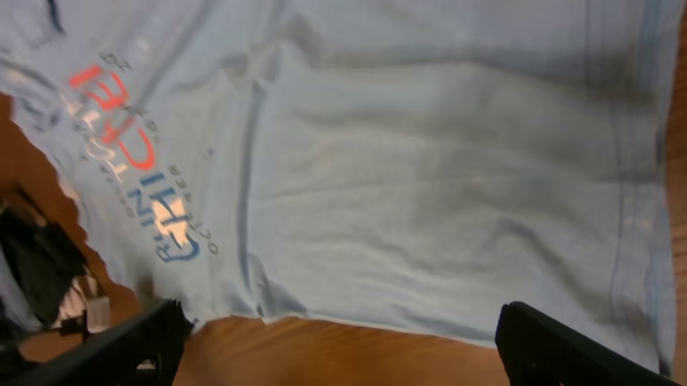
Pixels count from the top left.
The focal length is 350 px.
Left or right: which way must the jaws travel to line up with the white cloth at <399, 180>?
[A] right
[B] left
[A]
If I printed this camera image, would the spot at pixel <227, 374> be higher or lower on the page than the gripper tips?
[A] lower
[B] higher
[A]
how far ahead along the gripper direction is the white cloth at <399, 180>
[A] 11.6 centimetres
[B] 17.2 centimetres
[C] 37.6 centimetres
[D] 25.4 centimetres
[B]
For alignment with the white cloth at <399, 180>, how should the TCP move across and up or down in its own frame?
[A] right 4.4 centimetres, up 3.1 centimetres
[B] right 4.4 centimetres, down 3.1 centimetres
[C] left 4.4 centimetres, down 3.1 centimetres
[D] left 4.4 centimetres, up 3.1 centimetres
[B]
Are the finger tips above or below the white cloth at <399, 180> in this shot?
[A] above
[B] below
[B]
